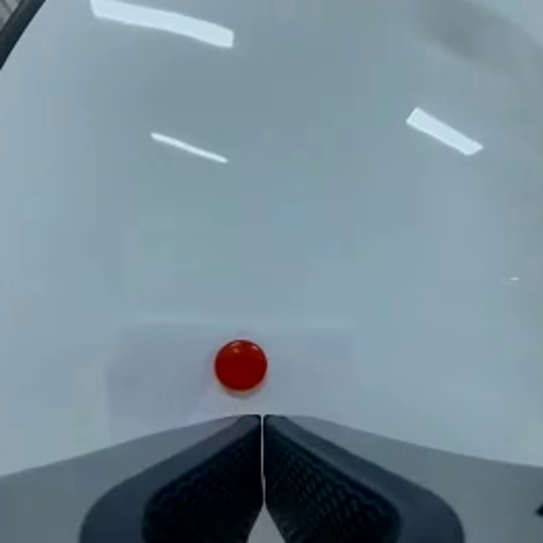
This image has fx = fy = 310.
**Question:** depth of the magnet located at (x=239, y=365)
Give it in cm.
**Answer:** 17.6 centimetres.

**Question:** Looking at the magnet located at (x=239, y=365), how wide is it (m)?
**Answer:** 0.031 metres.

